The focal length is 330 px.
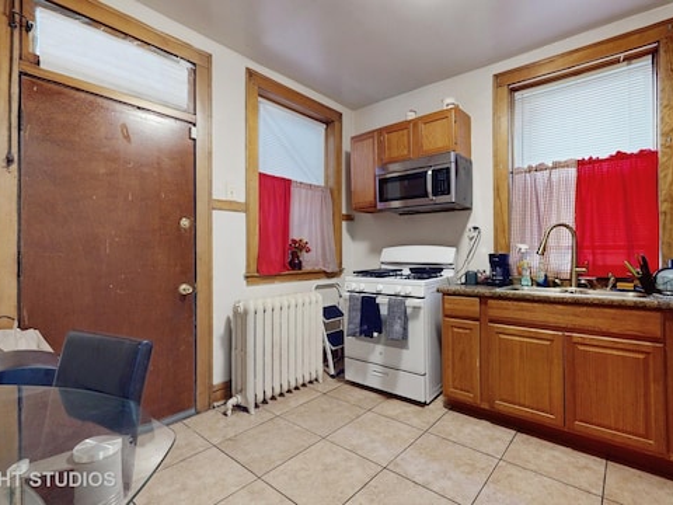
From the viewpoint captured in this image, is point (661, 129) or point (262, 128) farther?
point (262, 128)

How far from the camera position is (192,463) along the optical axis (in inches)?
72.5

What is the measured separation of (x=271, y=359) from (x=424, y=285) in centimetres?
126

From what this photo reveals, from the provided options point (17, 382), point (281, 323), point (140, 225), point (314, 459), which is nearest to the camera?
point (17, 382)

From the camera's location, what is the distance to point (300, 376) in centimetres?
272

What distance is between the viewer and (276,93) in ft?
9.60

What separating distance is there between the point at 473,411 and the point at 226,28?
10.4 ft

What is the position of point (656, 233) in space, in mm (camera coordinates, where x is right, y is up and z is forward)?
(2068, 122, 1961)

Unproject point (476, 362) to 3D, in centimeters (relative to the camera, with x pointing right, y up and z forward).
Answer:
(94, -73, 214)

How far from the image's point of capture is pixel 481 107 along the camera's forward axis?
8.92 ft

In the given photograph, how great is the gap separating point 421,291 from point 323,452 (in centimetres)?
120

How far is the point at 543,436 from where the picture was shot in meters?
1.91

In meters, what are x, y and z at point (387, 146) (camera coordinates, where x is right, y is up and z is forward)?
(0.48, 0.96, 2.99)

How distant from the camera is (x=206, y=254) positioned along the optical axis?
2467 mm

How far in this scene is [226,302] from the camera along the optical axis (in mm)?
2606

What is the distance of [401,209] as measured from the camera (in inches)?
117

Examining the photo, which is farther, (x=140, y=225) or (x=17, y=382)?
(x=140, y=225)

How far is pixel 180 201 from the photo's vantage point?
2355 millimetres

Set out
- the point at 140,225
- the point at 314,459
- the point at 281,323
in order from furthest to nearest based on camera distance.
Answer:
the point at 281,323 → the point at 140,225 → the point at 314,459

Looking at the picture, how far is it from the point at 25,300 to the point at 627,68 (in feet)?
12.8

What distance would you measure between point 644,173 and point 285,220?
2.70 meters

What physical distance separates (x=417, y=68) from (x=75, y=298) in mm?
2880

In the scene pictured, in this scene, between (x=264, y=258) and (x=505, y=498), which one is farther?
(x=264, y=258)
